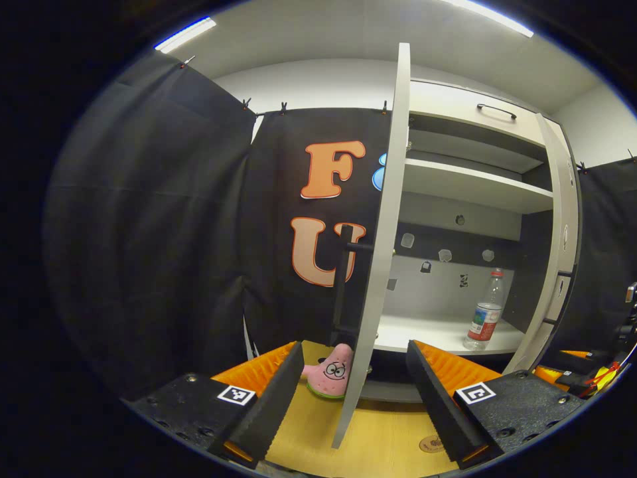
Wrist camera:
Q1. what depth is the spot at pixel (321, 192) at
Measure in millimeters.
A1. It's 906 mm away.

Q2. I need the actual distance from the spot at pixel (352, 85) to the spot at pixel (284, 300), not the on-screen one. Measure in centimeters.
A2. approx 136.0 cm

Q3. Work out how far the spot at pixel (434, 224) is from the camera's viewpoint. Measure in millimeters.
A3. Estimated at 640 mm.

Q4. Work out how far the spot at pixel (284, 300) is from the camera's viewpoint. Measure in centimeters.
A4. Around 97.7 cm.

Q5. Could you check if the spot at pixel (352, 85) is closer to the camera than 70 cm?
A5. No.

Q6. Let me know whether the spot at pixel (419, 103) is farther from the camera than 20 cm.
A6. Yes.

